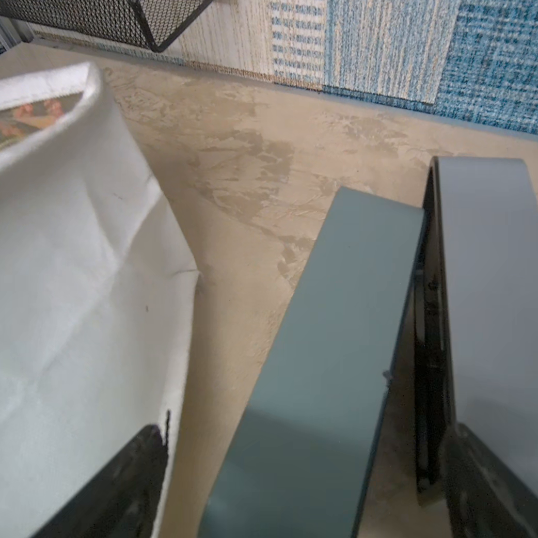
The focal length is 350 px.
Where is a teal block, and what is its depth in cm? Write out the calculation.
Position in the image: (324, 346)
Edges: (261, 370), (386, 401)
Span in the image = sqrt((386 - 261)^2 + (401 - 370)^2) = 129 px
Physical span: about 4.2 cm
Depth = focal length * physical span / span in the image = 350 * 4.2 / 129 = 11.4 cm
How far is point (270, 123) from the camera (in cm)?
36.9
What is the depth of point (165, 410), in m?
0.176
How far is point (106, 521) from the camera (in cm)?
7.0
